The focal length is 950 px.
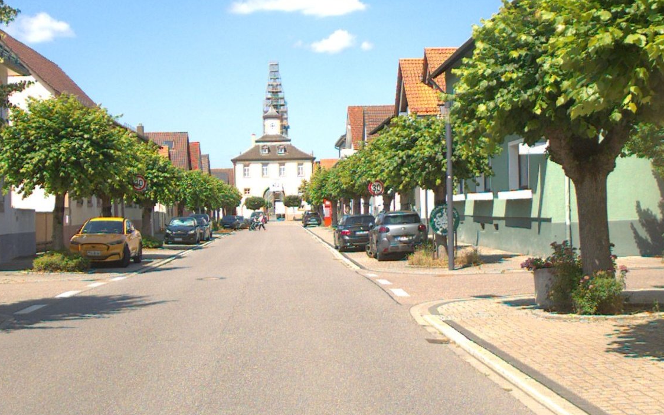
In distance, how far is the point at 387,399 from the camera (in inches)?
316

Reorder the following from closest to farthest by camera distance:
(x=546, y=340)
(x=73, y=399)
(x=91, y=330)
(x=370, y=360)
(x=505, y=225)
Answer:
(x=73, y=399)
(x=370, y=360)
(x=546, y=340)
(x=91, y=330)
(x=505, y=225)

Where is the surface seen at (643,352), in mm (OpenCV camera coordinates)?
(3318, 1468, 10210)

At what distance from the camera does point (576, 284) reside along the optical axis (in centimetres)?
1444

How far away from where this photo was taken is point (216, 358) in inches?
403

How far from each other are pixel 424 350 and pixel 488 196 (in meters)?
24.7

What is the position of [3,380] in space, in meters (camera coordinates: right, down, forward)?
(-3.22, 1.62, 9.29)

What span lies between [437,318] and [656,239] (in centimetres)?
1564

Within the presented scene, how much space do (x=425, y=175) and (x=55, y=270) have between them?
37.2 ft

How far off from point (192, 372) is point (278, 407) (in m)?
1.85

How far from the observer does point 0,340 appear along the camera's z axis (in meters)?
12.7

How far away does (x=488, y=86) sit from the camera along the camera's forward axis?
13.1m

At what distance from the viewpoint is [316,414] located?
7.37m

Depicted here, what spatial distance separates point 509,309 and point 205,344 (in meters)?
5.66

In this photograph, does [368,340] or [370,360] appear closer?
[370,360]

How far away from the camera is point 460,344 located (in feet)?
39.3

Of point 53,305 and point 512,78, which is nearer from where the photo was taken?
point 512,78

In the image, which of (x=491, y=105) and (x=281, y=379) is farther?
(x=491, y=105)

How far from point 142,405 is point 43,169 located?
21.2m

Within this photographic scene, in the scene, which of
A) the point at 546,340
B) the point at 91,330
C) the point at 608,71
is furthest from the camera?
the point at 91,330

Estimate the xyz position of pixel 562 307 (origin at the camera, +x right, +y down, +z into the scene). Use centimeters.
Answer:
(360, 150, 1492)

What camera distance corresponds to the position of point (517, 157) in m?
32.8

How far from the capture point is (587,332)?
12.1 m
